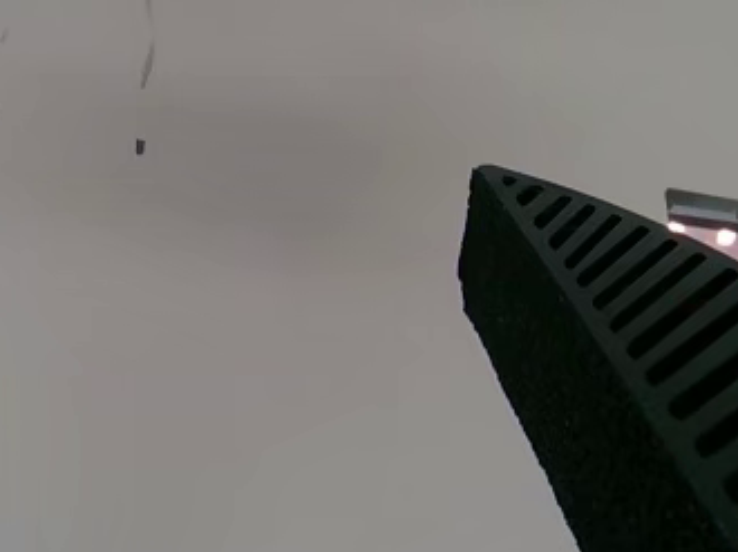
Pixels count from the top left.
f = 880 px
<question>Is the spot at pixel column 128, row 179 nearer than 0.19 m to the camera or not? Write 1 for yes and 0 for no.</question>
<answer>0</answer>
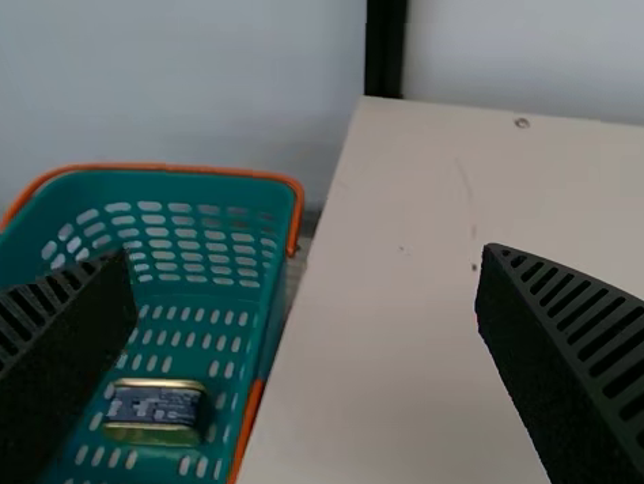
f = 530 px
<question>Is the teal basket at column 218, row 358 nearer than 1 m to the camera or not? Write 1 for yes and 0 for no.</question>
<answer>1</answer>
